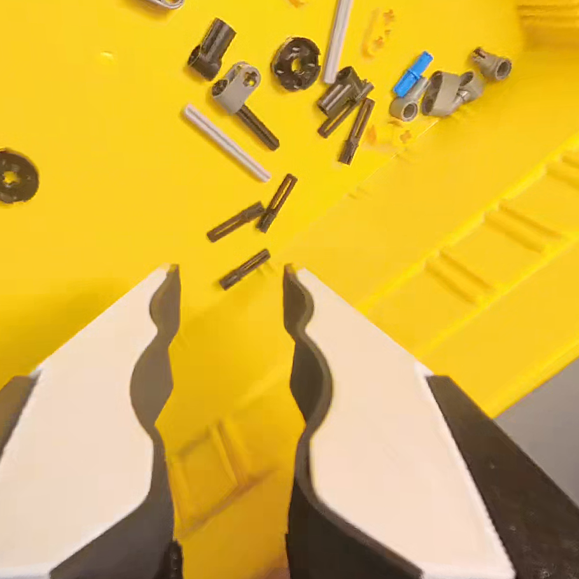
Q: Camera distance of the spot at pixel (223, 331)? In centimetres, please.
A: 19.6 centimeters
Q: Camera distance of the spot at pixel (197, 511)? In centimetres, please.
A: 16.0 centimeters
Q: Camera distance of the spot at pixel (424, 451)? In centimetres, please.
A: 8.0 centimeters
Q: Camera distance of the spot at pixel (474, 564)? In centimetres, please.
A: 6.4 centimeters
Q: Camera distance of the spot at pixel (572, 17)? In centimetres, please.
A: 18.5 centimeters
Q: Camera distance of the spot at pixel (281, 73)? In centimetres, please.
A: 16.8 centimeters
Q: Checking: how far is the spot at pixel (474, 564) from the spot at pixel (572, 17)? In centimetres, please.
A: 18.5 centimeters
Q: Depth of the spot at pixel (229, 566) from the viewer? In centimetres, please.
A: 14.3 centimeters
